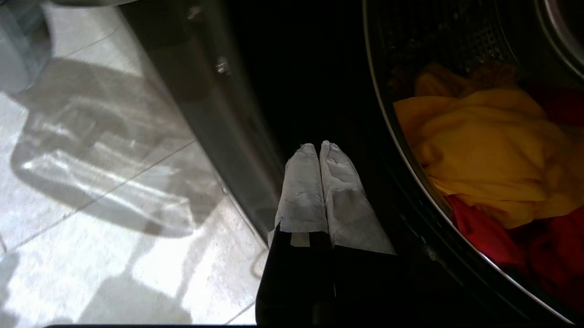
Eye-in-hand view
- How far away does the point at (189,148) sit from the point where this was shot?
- 63.8 cm
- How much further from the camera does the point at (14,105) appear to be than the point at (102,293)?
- 9.7 cm
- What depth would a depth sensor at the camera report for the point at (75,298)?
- 53.6 cm
